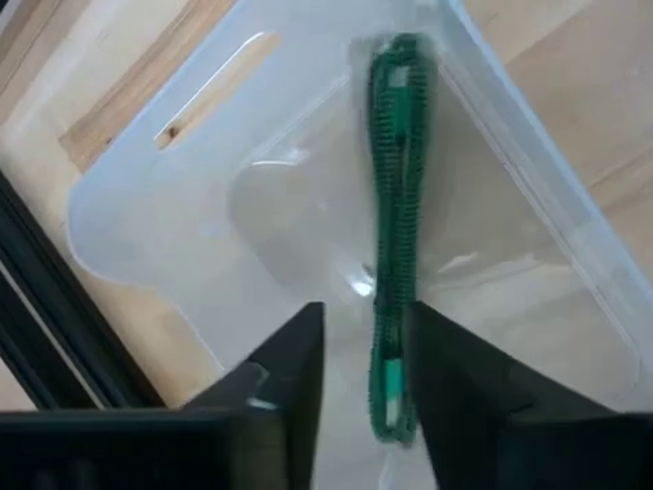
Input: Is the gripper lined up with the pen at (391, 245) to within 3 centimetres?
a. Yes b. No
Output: a.
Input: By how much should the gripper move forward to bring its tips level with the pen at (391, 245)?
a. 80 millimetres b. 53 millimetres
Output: a.
